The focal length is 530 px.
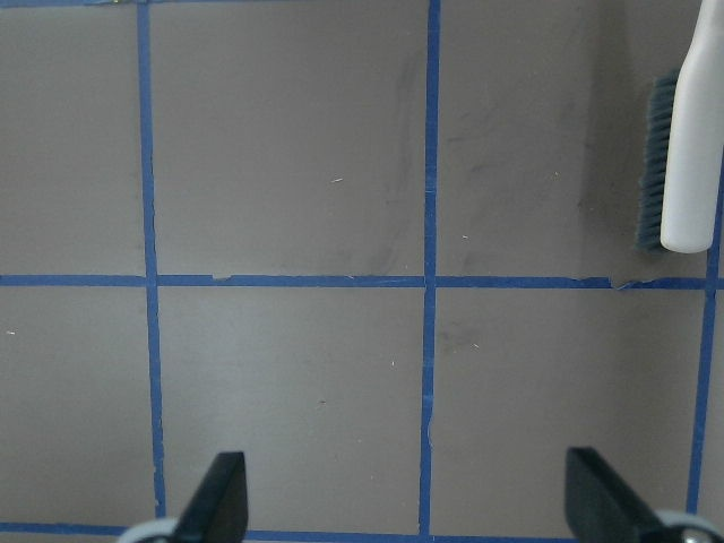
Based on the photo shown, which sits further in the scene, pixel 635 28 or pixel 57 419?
pixel 57 419

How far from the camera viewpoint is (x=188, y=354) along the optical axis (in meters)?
0.47

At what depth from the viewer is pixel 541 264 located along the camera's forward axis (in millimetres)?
446

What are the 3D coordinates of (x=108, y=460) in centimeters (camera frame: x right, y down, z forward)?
(-23.7, 17.5, 48.7)

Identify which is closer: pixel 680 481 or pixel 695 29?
pixel 695 29

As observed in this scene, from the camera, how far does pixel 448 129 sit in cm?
43.6

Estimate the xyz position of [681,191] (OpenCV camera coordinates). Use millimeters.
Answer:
(235, -60, 387)

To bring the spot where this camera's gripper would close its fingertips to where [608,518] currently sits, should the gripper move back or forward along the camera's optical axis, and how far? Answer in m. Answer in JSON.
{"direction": "back", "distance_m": 0.040}

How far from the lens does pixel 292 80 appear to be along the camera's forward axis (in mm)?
437

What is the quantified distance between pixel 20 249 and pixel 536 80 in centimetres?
46.8

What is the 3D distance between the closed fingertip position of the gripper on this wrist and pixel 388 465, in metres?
0.34

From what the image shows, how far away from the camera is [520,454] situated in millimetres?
467

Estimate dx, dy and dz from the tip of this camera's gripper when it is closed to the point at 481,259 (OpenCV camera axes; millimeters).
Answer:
(88, -69, 288)

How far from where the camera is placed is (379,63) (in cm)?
43.3

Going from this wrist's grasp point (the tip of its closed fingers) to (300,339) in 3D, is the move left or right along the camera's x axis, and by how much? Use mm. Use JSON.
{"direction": "left", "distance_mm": 68}

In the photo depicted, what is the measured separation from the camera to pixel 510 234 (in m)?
0.44

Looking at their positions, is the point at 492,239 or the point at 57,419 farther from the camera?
the point at 57,419

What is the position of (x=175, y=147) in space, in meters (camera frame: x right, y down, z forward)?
(-0.160, -0.107, 0.449)

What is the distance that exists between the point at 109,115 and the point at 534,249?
38.0 cm

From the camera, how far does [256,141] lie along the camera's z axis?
44.5cm

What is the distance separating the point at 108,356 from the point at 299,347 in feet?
0.57

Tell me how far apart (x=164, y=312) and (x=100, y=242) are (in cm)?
8.3

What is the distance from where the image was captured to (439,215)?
0.45 m

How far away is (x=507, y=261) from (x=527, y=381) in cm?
10.7

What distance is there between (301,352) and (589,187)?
28.3cm
